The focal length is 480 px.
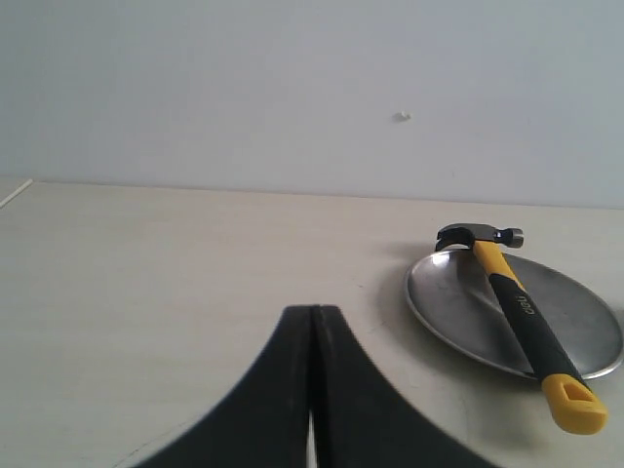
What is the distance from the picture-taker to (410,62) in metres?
0.617

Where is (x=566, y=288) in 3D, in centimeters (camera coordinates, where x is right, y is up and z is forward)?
(26.7, -7.9, 50.4)

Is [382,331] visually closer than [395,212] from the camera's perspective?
Yes

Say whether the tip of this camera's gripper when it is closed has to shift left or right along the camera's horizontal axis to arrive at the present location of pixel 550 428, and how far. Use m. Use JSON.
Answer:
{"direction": "right", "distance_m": 0.173}

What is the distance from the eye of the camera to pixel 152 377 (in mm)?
372

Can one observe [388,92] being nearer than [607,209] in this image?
Yes

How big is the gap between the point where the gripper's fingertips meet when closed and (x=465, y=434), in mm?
279

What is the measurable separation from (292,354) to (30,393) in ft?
1.139

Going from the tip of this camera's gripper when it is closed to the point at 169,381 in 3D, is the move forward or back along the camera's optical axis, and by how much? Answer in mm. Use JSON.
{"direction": "forward", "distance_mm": 251}

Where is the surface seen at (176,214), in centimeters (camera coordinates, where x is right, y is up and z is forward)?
(-17.2, -0.3, 62.0)

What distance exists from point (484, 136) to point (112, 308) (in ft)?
1.687

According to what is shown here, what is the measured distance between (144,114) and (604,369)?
0.582 metres

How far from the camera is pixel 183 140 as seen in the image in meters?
0.661

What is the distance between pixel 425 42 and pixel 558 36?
0.541 ft

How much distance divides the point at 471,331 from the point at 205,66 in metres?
0.443

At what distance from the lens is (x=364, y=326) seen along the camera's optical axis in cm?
44.4

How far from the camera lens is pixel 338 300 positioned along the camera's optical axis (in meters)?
0.477

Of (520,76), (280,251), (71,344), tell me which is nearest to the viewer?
(71,344)

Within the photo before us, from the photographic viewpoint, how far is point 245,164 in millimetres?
679

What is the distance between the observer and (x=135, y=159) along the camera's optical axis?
2.207 ft

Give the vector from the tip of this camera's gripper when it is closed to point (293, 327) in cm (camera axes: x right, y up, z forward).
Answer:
(-0.5, 0.8, -1.8)

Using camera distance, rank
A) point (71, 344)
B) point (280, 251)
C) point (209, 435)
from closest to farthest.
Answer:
point (209, 435) < point (71, 344) < point (280, 251)

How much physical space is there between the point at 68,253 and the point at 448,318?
1.313ft

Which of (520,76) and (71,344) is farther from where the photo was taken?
(520,76)

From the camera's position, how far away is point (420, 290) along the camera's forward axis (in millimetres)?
480

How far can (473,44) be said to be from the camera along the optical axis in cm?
60.7

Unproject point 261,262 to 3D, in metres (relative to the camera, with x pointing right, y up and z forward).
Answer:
(-0.054, -0.056, 0.530)
